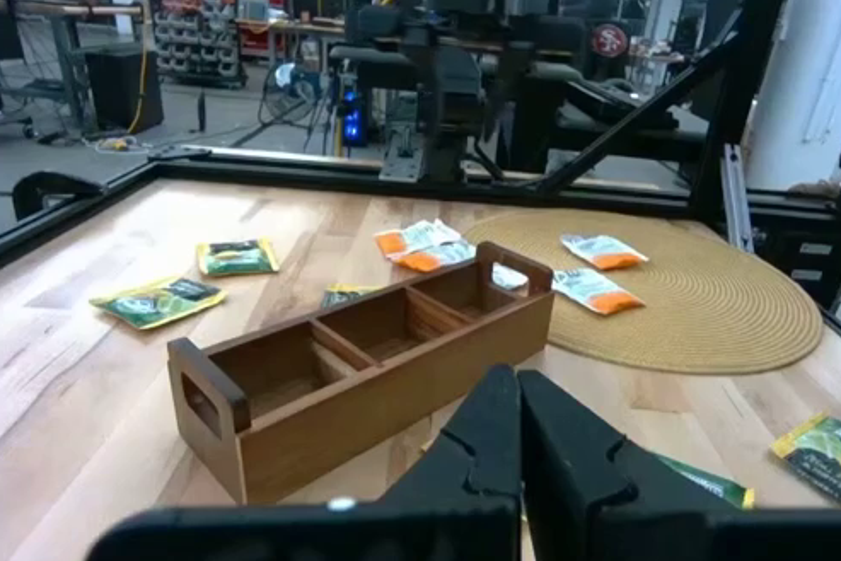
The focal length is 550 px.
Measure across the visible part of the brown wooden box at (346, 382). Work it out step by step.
True span ≈ 24.6 cm
Opposite edges: (182, 434), (550, 318)
Span in the image = sqrt((550 - 182)^2 + (434 - 318)^2) = 386 px
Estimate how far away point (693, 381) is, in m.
0.401
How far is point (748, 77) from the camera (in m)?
0.689
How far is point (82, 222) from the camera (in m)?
0.553
